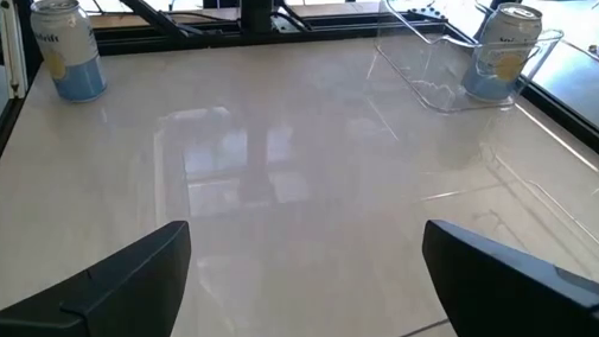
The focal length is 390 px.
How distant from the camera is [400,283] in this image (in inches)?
13.75

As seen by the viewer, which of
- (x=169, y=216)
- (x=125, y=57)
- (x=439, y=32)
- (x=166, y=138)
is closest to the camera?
(x=169, y=216)

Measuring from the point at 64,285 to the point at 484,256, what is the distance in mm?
83

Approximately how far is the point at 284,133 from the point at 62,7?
31.0cm

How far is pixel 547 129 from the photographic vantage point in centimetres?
55.0

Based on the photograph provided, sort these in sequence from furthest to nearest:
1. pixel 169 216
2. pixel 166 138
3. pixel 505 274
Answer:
1. pixel 166 138
2. pixel 169 216
3. pixel 505 274

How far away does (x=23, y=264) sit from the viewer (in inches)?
12.78

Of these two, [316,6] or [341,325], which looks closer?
[341,325]

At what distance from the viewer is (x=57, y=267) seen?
1.070 feet

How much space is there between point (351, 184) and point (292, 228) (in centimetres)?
9.5

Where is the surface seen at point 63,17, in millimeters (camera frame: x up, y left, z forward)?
(181, 282, 440)

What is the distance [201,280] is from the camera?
1.090ft

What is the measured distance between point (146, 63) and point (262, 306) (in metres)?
0.455

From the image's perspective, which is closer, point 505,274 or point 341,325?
point 505,274

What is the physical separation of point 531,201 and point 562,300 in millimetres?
435

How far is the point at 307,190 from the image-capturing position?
42.6 centimetres

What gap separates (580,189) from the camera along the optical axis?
1.515 ft

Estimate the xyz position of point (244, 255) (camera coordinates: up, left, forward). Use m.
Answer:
(-0.081, 0.051, 0.355)

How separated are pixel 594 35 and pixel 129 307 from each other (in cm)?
391.8

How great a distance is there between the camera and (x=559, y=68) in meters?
0.714

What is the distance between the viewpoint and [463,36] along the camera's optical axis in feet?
2.428

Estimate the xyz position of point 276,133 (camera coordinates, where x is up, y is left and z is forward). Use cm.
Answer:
(4.5, 3.0, 49.7)

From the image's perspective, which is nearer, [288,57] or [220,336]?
[220,336]
